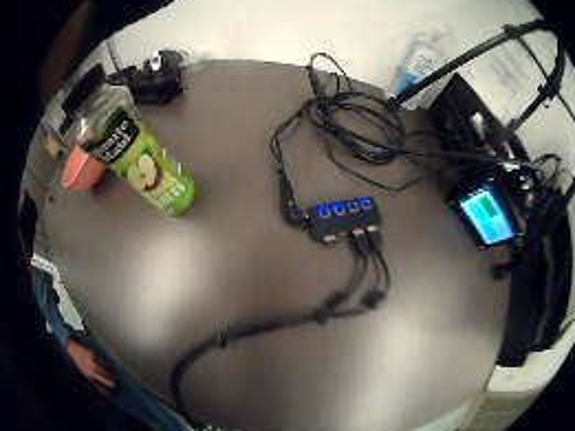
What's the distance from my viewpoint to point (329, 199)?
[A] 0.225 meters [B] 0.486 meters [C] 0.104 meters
[A] 0.225 meters
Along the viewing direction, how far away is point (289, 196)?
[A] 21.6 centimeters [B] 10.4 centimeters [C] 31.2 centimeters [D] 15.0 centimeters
[A] 21.6 centimeters
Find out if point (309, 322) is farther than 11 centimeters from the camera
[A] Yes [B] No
[A] Yes
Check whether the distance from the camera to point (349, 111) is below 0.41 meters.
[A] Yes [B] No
[A] Yes
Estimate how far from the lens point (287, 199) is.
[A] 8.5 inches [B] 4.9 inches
[A] 8.5 inches
